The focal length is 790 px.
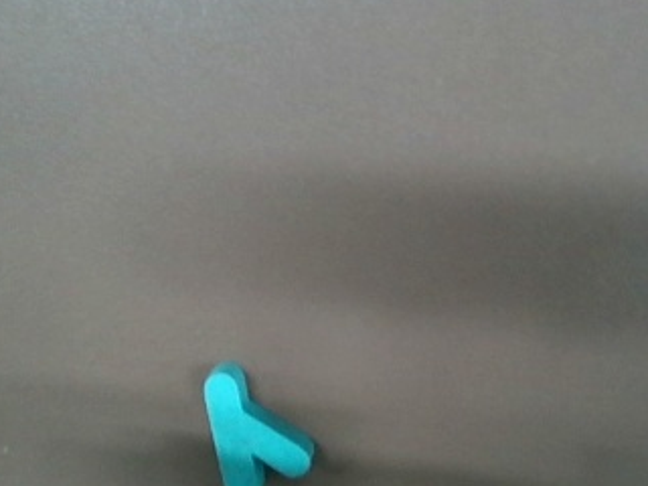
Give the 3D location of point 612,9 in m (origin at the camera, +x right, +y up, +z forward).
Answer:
(0.063, 0.051, 0.169)

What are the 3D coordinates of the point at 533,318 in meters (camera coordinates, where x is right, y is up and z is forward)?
(0.050, -0.018, 0.185)

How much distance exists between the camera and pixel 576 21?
17.1cm

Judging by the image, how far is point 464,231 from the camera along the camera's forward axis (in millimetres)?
182

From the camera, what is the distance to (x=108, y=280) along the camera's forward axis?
0.626 ft

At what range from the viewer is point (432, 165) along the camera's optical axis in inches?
7.06

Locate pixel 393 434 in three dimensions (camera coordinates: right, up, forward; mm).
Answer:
(17, -47, 194)

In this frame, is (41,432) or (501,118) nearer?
(501,118)

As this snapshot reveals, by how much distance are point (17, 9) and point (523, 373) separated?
146 millimetres

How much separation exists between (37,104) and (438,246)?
0.099m

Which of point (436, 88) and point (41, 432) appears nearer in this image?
point (436, 88)

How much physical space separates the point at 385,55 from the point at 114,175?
69 millimetres

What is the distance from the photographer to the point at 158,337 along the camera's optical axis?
19.3cm

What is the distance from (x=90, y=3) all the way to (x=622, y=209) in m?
0.130

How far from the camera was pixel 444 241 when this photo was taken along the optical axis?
18.3 cm

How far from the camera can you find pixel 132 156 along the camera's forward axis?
7.25 inches

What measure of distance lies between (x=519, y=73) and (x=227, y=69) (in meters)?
0.066

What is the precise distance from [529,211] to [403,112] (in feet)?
0.121

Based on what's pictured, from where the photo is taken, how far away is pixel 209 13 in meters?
0.176

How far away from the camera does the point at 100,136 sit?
184 mm

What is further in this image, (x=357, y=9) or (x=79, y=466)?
(x=79, y=466)
